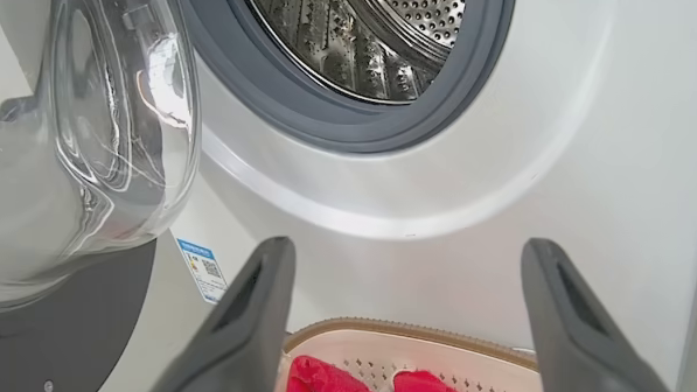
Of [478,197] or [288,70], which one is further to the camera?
[288,70]

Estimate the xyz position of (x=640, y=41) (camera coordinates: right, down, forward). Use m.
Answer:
(0.163, -0.086, 0.306)

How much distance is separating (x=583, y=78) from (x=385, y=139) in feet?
0.583

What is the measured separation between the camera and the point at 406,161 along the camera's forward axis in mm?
485

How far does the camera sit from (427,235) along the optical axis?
489 millimetres

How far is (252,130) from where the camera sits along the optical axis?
57.6 centimetres

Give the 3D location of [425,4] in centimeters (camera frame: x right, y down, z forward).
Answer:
(10.1, -25.2, 73.6)

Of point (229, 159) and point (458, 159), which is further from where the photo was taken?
point (229, 159)

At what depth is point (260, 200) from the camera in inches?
23.56

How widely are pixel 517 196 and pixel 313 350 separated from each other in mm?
264

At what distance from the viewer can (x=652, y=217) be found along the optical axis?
0.362 meters

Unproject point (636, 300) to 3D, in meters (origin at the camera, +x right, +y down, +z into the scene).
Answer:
(0.208, 0.076, 0.405)

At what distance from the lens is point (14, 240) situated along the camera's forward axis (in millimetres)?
305

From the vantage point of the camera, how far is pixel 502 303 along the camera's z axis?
0.486 m

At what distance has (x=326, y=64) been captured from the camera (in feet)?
2.087

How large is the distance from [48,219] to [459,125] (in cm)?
27.9

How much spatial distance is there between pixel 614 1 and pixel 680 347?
0.256m

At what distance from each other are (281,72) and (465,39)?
241 millimetres

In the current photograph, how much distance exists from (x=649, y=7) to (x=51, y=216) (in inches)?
13.32

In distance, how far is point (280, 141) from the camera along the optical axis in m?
0.561
